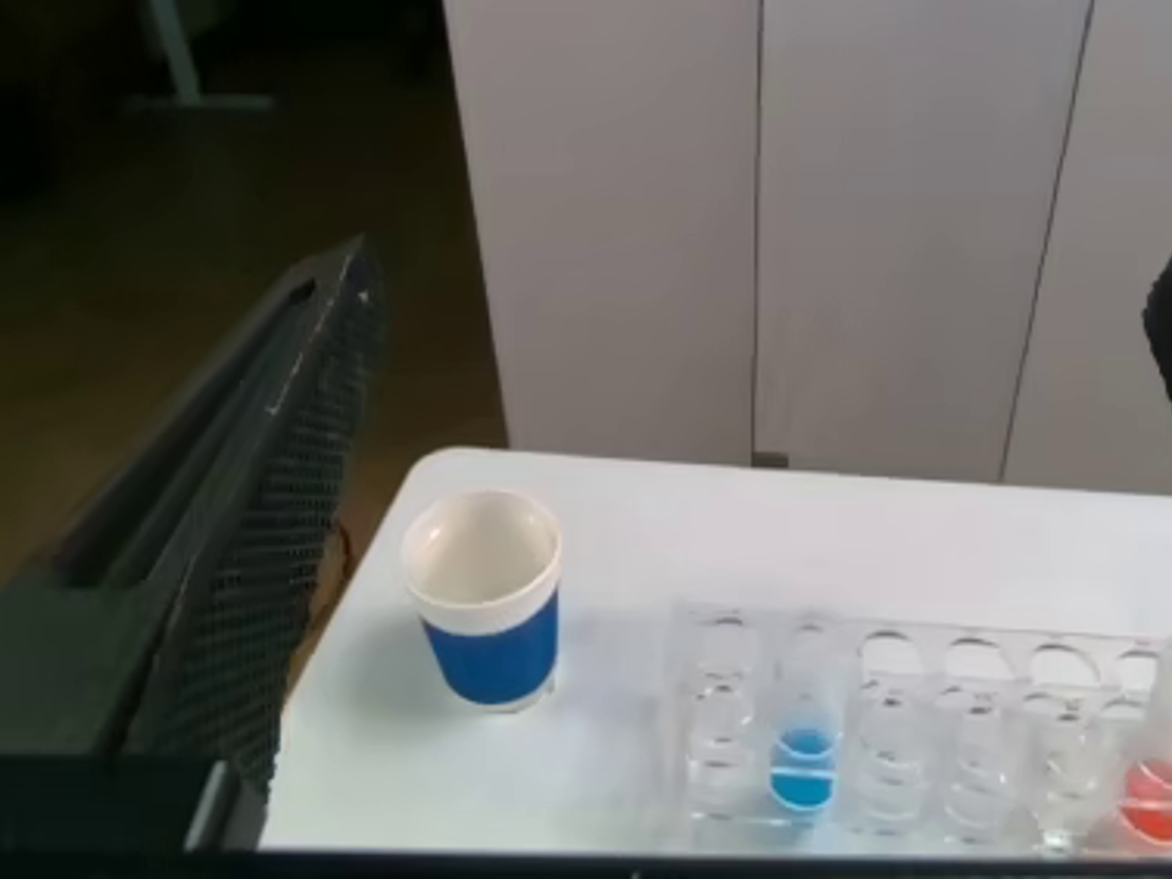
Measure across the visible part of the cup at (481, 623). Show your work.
Physical size ≈ 10.8 cm
Edge pixels: (481, 490), (481, 709)
Apparent size = 709 - 490 = 219 px
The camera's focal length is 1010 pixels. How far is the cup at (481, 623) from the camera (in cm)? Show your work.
Distance from the camera = focal length × physical size / apparent size = 1010 × 10.8 / 219 = 49.8 cm
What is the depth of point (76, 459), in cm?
192.6
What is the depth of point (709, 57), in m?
1.264
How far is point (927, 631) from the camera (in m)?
0.452
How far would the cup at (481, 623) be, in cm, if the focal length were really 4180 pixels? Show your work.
Distance from the camera = focal length × physical size / apparent size = 4180 × 10.8 / 219 = 206.1 cm
